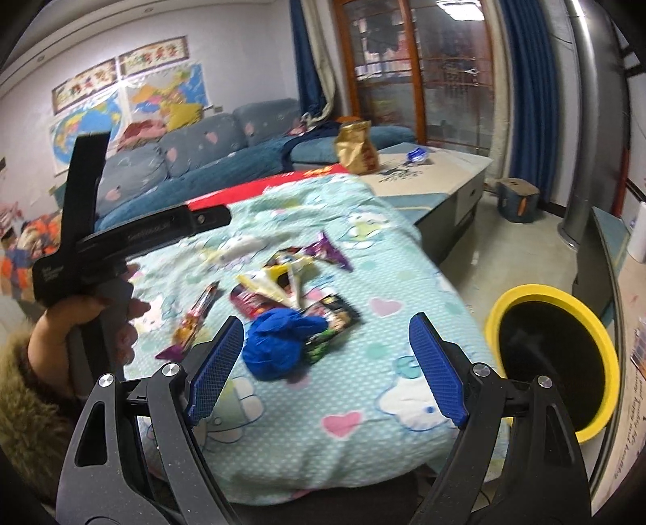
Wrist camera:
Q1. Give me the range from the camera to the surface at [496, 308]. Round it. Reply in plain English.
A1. Somewhere near 27 centimeters.

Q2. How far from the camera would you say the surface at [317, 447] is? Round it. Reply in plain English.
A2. The surface at [317, 447] sits about 15 centimeters away.

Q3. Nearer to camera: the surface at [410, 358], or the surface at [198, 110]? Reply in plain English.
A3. The surface at [410, 358] is closer to the camera.

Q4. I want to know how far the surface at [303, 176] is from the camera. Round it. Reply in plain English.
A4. 70 centimeters from the camera.

